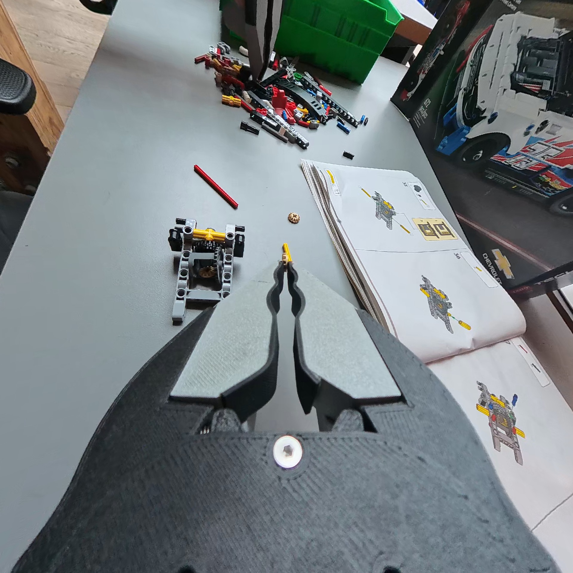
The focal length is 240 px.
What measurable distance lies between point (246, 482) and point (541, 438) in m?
0.309

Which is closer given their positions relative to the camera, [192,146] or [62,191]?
[62,191]

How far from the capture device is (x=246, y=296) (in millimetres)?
103

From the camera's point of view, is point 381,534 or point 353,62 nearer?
point 381,534

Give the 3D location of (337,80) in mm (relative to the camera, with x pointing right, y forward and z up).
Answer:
(98, 465, 398)

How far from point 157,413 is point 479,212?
42.4cm

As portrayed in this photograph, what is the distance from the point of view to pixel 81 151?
218mm

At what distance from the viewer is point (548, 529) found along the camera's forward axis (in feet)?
0.593

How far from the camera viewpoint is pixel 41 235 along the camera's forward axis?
0.175 metres

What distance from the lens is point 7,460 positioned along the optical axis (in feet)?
0.395

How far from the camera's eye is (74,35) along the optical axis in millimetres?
1382

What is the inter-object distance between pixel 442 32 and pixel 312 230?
0.449 metres

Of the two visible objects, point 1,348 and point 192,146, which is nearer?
point 1,348

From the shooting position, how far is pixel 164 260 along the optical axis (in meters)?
0.194

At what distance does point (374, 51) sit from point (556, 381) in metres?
0.576

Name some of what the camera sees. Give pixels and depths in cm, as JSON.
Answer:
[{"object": "open instruction booklet", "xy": [412, 272], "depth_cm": 26.5}, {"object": "dark set box", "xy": [483, 217], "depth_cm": 32.6}]

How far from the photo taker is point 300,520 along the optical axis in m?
0.041

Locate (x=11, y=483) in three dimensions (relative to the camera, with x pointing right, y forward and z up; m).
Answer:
(-0.134, 0.117, -0.096)
